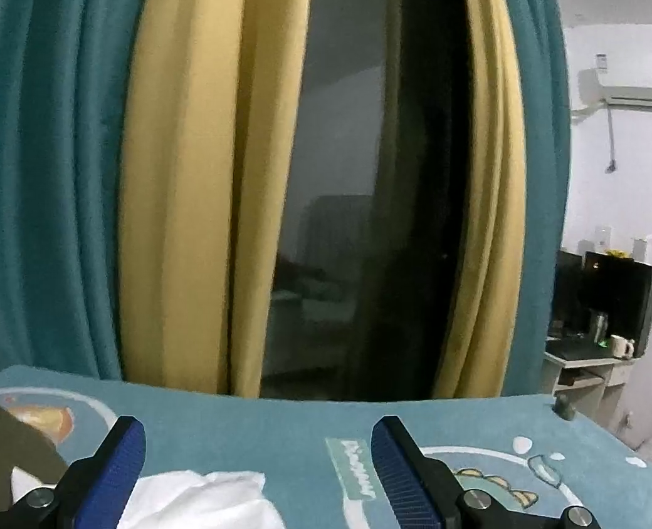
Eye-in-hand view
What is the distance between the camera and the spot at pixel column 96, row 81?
I'd estimate 50 centimetres.
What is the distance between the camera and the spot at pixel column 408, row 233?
I'd estimate 133 centimetres.
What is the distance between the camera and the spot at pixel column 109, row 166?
I'd estimate 60 centimetres.
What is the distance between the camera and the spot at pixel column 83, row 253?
I'd estimate 53 centimetres.
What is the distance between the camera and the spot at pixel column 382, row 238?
I'd estimate 140 centimetres.
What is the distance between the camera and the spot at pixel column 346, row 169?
I'd estimate 128 centimetres.
